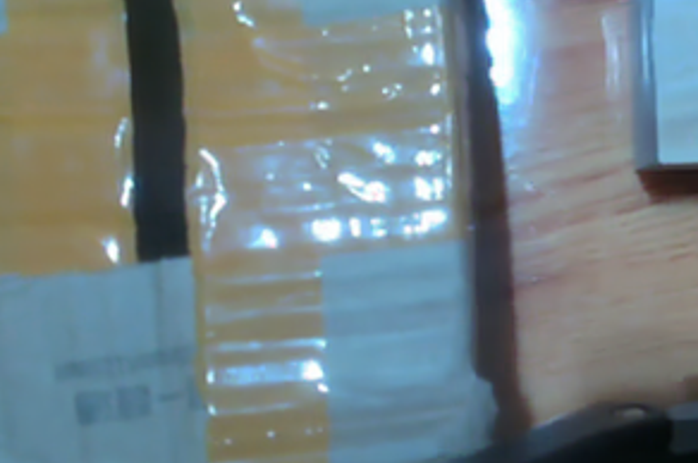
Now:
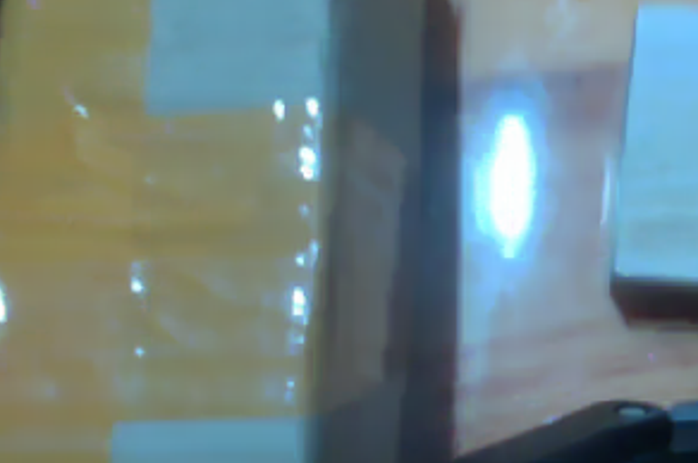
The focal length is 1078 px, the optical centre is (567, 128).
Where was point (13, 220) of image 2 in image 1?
[208, 116]
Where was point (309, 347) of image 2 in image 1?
[454, 190]
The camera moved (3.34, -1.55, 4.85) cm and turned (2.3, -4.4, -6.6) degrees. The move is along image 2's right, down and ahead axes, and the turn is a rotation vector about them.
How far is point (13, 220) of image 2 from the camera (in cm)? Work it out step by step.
Same point in image 1: (208, 116)
Lens distortion: small
Corrected for the turn = (208, 116) rotated by (-2.3, 4.4, 6.6) degrees = (299, 123)
Disparity in x = 299 − 13 = 286 px
Pixels from centre = 299 − 567 = -268 px
Depth = (focal length × move right − pixels from centre × move ahead) ÷ disparity = (1078 × 3.34 − (-268) × 4.85) ÷ 286 = (3600.52 − (-1299.8)) ÷ 286 = 4900.32 ÷ 286 = 17.1 cm
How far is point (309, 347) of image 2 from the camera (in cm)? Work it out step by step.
Same point in image 1: (454, 190)
Lens distortion: small
Corrected for the turn = (454, 190) rotated by (-2.3, 4.4, 6.6) degrees = (528, 224)
Disparity in x = 528 − 309 = 219 px
Pixels from centre = 528 − 567 = -39 px
Depth = (focal length × move right − pixels from centre × move ahead) ÷ disparity = (1078 × 3.34 − (-39) × 4.85) ÷ 219 = (3600.52 − (-189.15)) ÷ 219 = 3789.67 ÷ 219 = 17.3 cm
